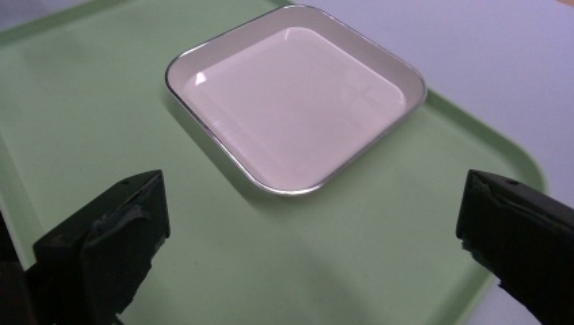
Need to know if the point at x=172, y=46 is further from the camera than the point at x=398, y=109. Answer yes or no.
Yes
Taking 10 cm as the threshold, is the point at x=313, y=144 beyond it from the camera? Answer yes or no.
Yes
Could you figure out which of the point at x=351, y=293 and the point at x=362, y=31 is farther away?
point at x=362, y=31
Is the point at x=95, y=65 nearer than 42 cm to the camera or not? Answer yes or no.
Yes
Distance of the point at x=287, y=99 from the lens in cm?
23.2
